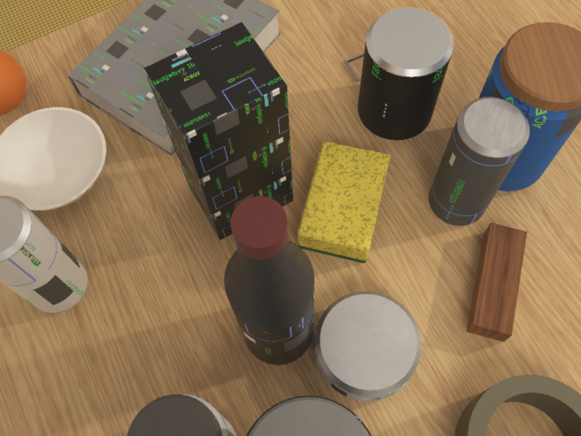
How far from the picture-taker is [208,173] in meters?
0.468

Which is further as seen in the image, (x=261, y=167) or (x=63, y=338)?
(x=63, y=338)

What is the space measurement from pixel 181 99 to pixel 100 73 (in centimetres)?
23.3

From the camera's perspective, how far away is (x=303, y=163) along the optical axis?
0.609m

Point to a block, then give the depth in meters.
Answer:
(497,283), 0.531 meters

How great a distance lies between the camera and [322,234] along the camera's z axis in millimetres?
542

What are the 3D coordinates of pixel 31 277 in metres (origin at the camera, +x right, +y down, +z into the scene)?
(-0.196, 0.045, 0.475)

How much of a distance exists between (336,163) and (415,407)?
219mm

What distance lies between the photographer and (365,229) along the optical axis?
543mm

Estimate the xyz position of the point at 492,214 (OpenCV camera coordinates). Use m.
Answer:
(0.187, -0.003, 0.582)

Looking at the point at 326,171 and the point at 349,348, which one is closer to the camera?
the point at 349,348

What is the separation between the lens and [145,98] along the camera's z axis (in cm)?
60.3

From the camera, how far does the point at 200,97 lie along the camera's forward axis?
1.389 ft

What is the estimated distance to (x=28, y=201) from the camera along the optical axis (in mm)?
585

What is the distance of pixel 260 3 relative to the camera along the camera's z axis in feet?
2.125

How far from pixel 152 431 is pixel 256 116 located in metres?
0.222

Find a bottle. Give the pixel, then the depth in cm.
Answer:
[269, 284], 37.6 cm

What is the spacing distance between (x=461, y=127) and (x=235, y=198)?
189 mm

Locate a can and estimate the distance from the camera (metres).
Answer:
(367, 346), 0.501 metres
